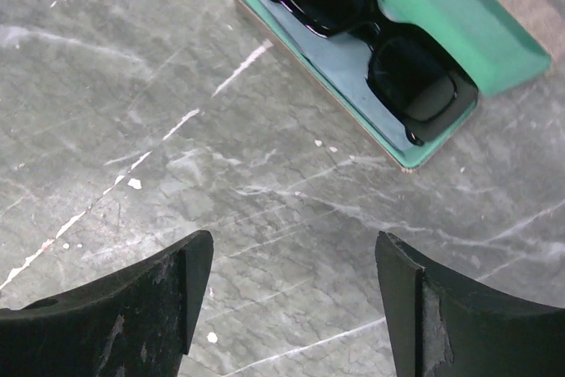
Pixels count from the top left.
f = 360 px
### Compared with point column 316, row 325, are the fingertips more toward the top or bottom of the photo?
top

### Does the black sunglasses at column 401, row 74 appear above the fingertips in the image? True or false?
true

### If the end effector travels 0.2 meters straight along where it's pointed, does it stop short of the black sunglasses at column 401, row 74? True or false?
false

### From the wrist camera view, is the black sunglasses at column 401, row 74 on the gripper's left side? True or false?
false

